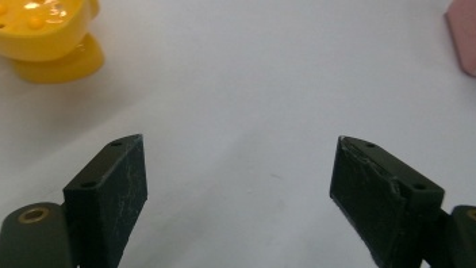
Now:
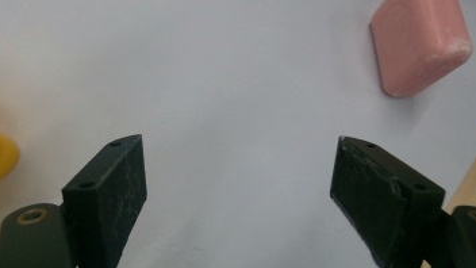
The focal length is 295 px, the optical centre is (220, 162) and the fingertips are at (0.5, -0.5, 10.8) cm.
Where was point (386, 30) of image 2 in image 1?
[466, 10]
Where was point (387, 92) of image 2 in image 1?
[467, 71]
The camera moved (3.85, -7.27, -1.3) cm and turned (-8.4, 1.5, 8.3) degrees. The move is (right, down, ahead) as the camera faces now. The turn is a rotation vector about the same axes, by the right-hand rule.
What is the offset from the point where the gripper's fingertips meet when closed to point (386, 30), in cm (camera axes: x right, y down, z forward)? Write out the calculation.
Match in image 1: (466, 10)
Lens distortion: small
Corrected for the turn = (466, 10) rotated by (8.4, -1.5, -8.3) degrees = (448, -83)
Disparity in y = -83 − 30 = -113 px
Pixels from centre = -83 − 162 = -245 px
Depth = (focal length × move down − pixels from centre × move ahead) ÷ disparity = (295 × (-7.27) − (-245) × (-1.3)) ÷ (-113) = (-2144.65 − 318.5) ÷ (-113) = -2463.15 ÷ (-113) = 21.8 cm
Right of the camera ≈ 12.4 cm
Down from the camera ≈ -9.9 cm
Offset = (right, down, depth) − fingertips = (12.4, -9.9, 21.8) − (0.5, -0.5, 10.8) = (11.9, -9.4, 11.0) cm
Is that point where the fingertips would close? no
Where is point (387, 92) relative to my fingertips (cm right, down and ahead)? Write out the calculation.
Match in image 1: (467, 71)
Lens distortion: small
Corrected for the turn = (467, 71) rotated by (8.4, -1.5, -8.3) degrees = (451, -13)
Disparity in y = -13 − 92 = -105 px
Pixels from centre = -13 − 162 = -175 px
Depth = (focal length × move down − pixels from centre × move ahead) ÷ disparity = (295 × (-7.27) − (-175) × (-1.3)) ÷ (-105) = (-2144.65 − 227.5) ÷ (-105) = -2372.15 ÷ (-105) = 22.6 cm
Right of the camera = (x − centre x) × depth ÷ focal length = (387 − 220) × 22.6 ÷ 295 = 12.8 cm
Down from the camera = (y − centre y) × depth ÷ focal length = (92 − 162) × 22.6 ÷ 295 = -5.4 cm
Offset = (right, down, depth) − fingertips = (12.8, -5.4, 22.6) − (0.5, -0.5, 10.8) = (12.3, -4.9, 11.8) cm
Is that point where the fingertips would close? no
